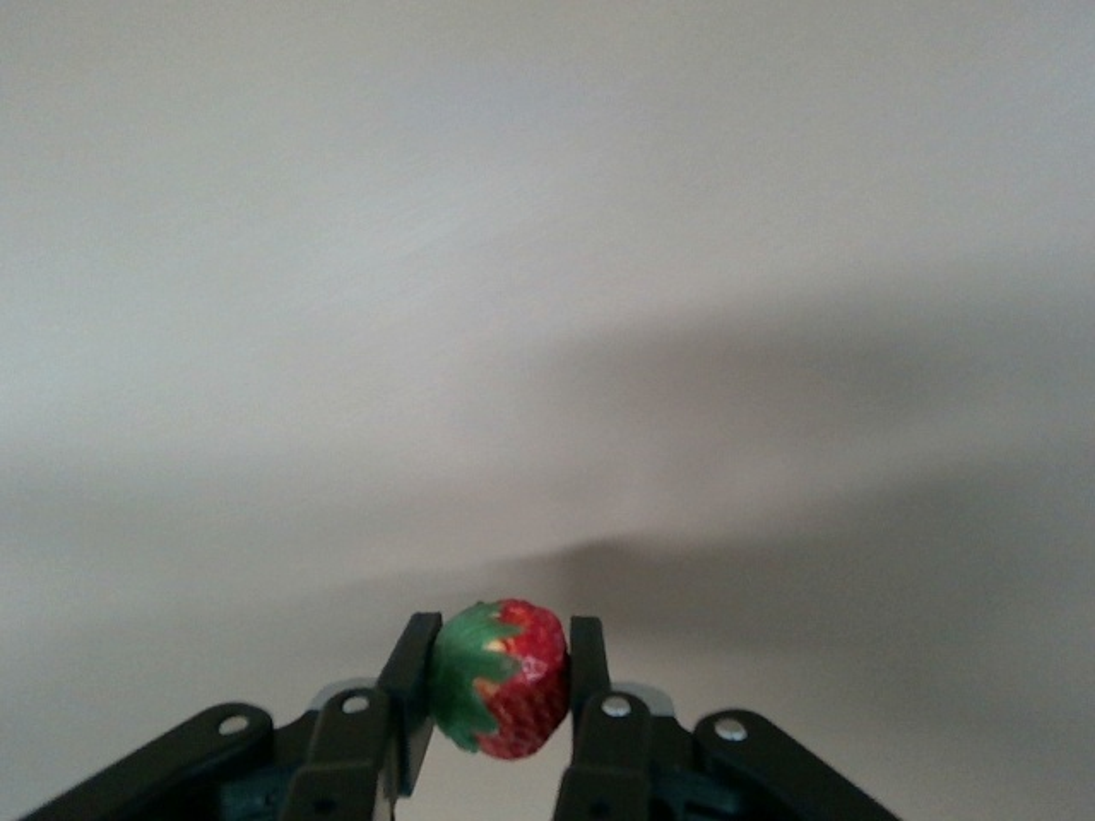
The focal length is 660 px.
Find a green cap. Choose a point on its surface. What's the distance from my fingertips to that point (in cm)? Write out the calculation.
Where the fingertips would meet: pixel (508, 654), depth ≈ 16.4 cm
Green cap: pixel (457, 673), depth ≈ 13.1 cm
Forward = object depth − fingertip depth = 13.1 − 16.4 = -3.3 cm
Right of the fingertips ≈ -0.8 cm
Down from the fingertips ≈ -0.8 cm
Total distance = √(forward² + right² + down²) = √((-3.3)² + (-0.8)² + (-0.8)²) = 3.5 cm
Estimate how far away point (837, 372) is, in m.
0.185
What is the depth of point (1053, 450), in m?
0.181
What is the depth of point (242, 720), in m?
0.110
